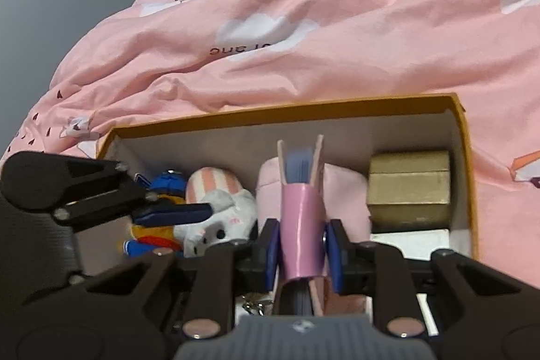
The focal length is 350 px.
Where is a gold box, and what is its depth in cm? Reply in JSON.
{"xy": [409, 196], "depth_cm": 23.4}
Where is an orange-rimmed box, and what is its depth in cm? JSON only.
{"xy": [357, 129], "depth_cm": 24.5}
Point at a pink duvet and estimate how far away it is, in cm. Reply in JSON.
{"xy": [538, 5], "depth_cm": 36.1}
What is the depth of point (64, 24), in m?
1.335
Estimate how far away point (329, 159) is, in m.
0.275
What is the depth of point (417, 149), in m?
0.248
